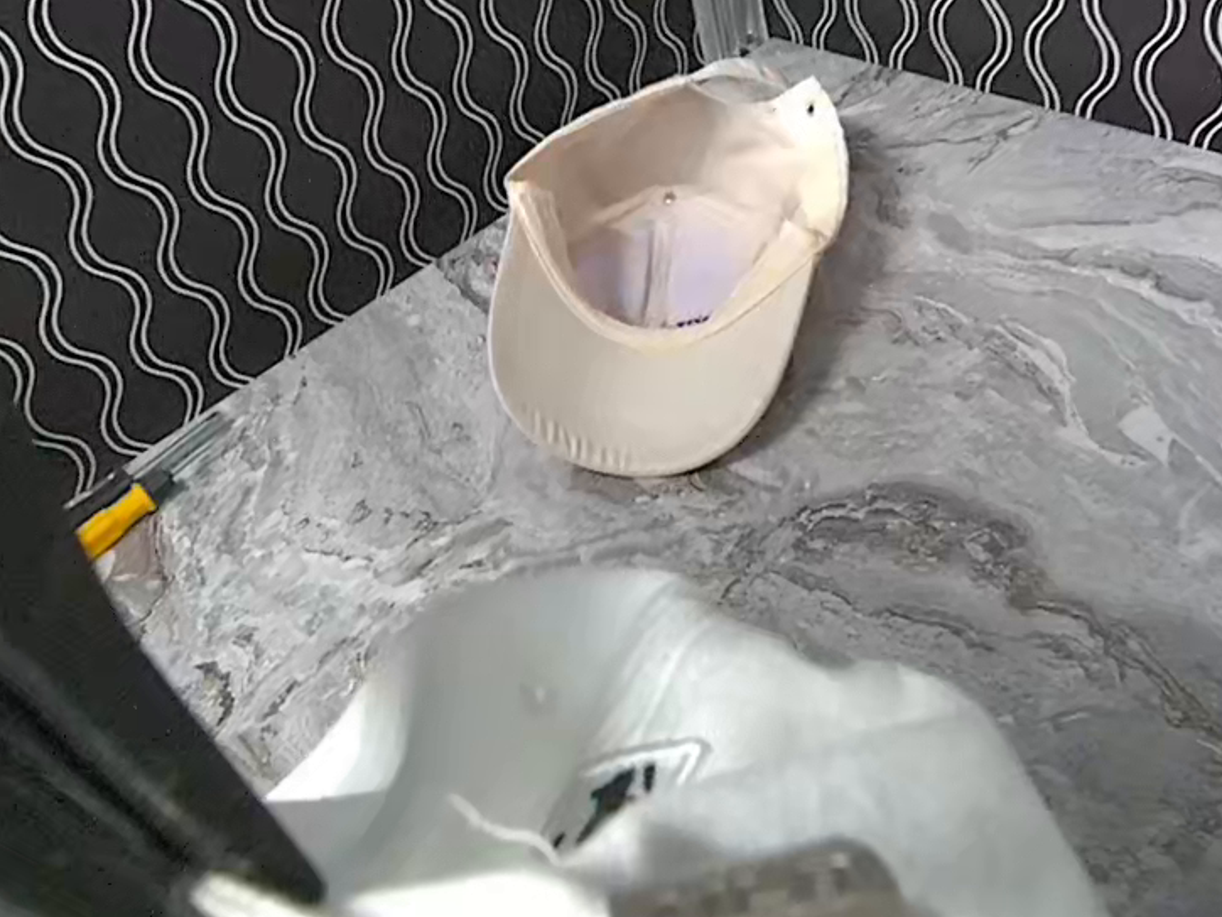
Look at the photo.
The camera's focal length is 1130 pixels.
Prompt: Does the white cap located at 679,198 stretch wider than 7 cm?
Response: Yes

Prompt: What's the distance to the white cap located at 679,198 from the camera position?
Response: 73 cm

